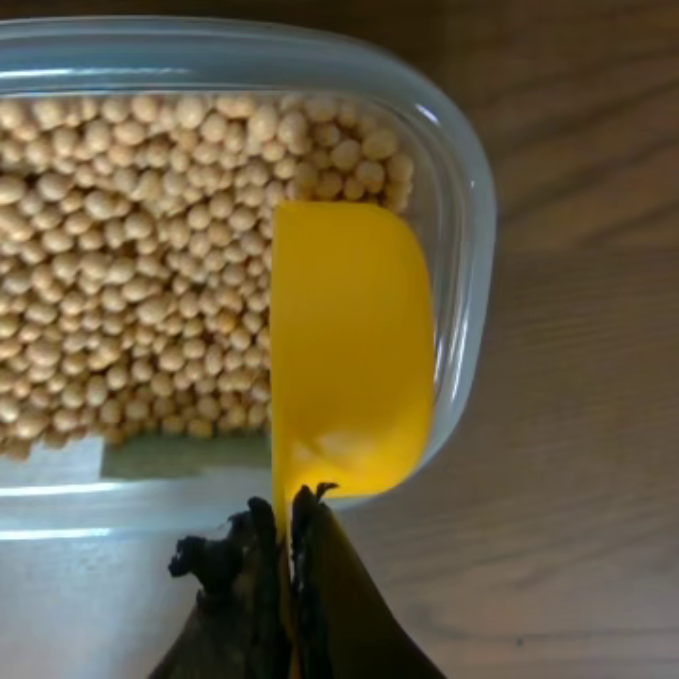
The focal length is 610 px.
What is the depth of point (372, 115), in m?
0.13
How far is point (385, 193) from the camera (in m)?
0.15
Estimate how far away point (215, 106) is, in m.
0.13
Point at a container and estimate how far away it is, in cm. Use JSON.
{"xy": [168, 483], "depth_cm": 16.5}
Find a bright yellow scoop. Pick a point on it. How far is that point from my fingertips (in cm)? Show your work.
Where the fingertips would meet: pixel (264, 561), depth ≈ 9.5 cm
Bright yellow scoop: pixel (353, 342), depth ≈ 11.2 cm
Ahead = object depth − fingertip depth = 11.2 − 9.5 = 1.7 cm
Right of the fingertips ≈ 1.6 cm
Down from the fingertips ≈ -3.4 cm
Total distance = √(ahead² + right² + down²) = √(1.7² + 1.6² + (-3.4)²) = 4.1 cm
